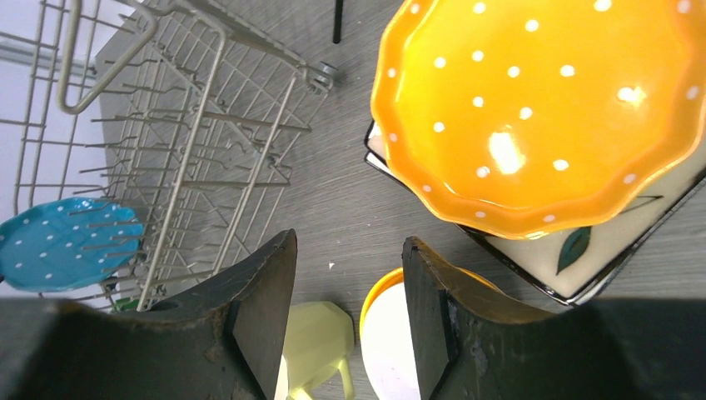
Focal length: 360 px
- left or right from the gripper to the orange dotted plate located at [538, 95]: right
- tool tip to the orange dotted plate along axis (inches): 4.5
